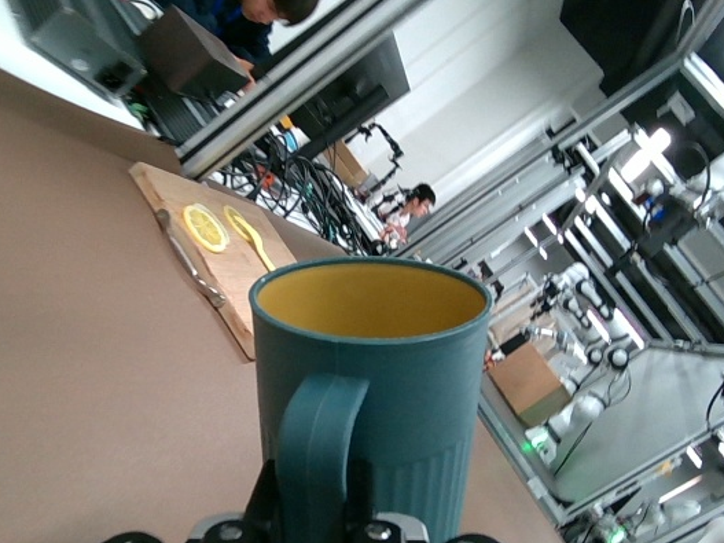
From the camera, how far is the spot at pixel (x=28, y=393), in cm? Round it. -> About 27 cm
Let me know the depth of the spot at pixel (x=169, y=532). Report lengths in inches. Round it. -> About 11 in
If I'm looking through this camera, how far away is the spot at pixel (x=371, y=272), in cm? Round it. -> About 19 cm
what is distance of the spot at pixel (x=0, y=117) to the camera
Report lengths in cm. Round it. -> About 40 cm
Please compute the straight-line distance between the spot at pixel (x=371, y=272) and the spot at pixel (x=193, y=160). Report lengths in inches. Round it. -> About 21 in
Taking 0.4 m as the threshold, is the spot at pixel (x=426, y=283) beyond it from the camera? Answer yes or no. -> No
